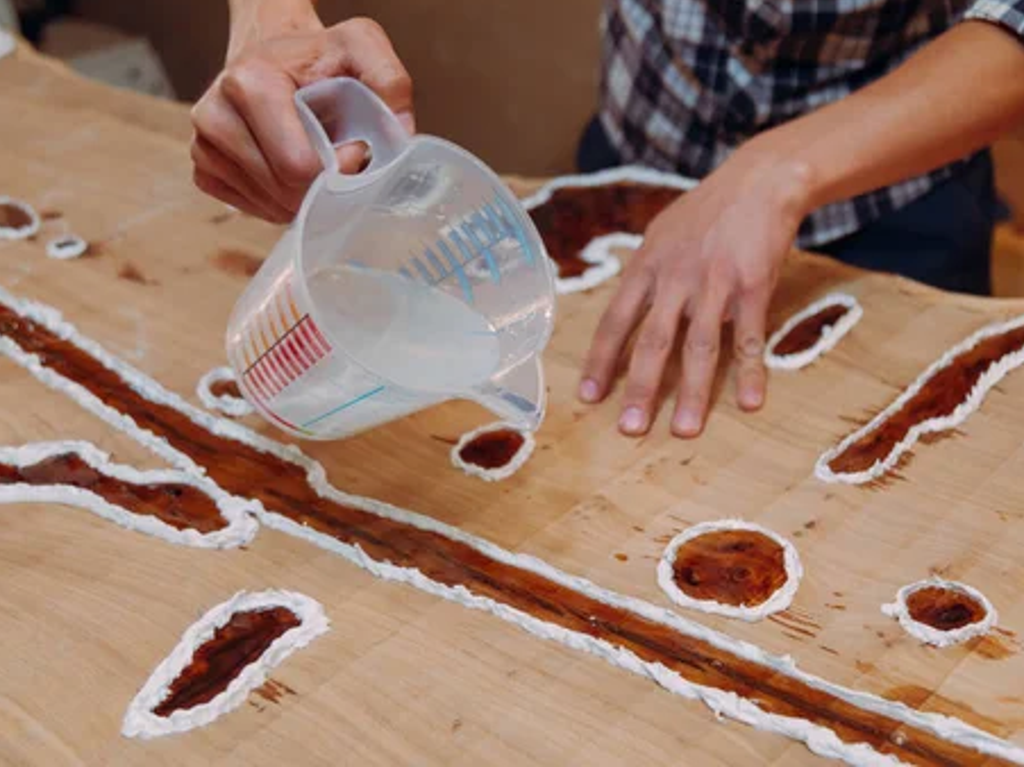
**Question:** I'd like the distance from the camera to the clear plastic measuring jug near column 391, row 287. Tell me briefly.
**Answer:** I'd say 106.4 cm.

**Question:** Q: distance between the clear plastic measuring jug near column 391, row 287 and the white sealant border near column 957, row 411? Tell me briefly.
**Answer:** The distance is about 32.0 cm.

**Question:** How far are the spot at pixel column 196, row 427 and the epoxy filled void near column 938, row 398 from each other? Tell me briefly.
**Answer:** Around 41.3 cm.

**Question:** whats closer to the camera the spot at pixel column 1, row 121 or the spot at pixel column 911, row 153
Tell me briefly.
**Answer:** It looks like the spot at pixel column 911, row 153 is nearer.

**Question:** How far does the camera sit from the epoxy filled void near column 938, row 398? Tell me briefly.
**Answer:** Approximately 115.0 cm.

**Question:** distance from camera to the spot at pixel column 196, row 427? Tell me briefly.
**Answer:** It's 115.5 cm away.

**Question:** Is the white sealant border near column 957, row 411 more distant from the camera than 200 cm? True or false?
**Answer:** false

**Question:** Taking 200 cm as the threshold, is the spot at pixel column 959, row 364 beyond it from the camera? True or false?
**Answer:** false

